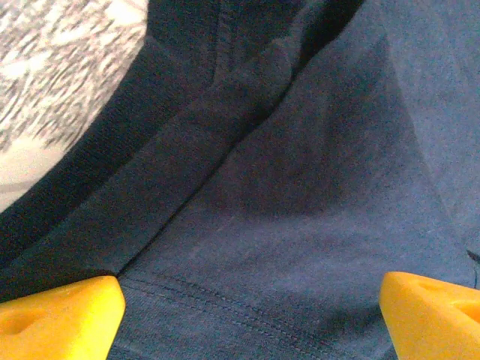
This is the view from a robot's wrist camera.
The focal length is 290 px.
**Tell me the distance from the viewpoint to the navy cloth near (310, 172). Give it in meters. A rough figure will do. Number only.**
0.12

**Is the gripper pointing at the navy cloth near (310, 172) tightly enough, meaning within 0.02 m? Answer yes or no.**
no

